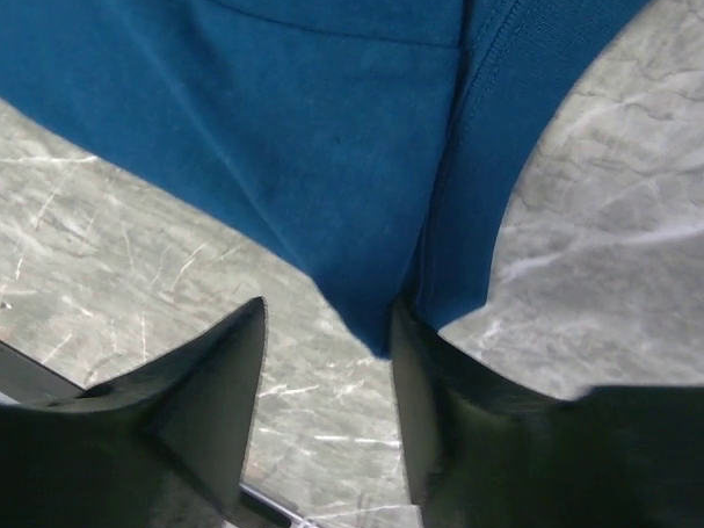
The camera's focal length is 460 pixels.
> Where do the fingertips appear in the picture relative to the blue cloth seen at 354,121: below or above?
Below
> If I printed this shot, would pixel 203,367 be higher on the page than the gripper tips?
No
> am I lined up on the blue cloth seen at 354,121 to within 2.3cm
No
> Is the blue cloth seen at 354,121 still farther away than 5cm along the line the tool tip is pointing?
No
